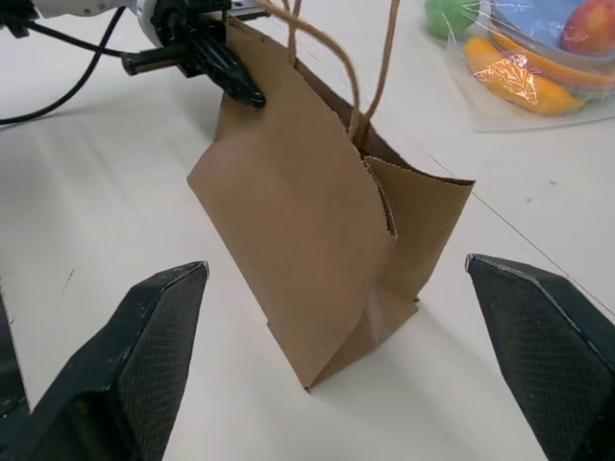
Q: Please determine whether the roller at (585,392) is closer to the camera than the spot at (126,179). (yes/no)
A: I can't spot any roller.
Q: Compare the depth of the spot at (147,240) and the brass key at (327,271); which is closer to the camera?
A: The camera can't see the brass key from here.
Q: If you stretched a string from the spot at (96,273) straight to the paper bag at (308,239), how long would it be? Give it in centimetres.
A: About 17.2 cm.
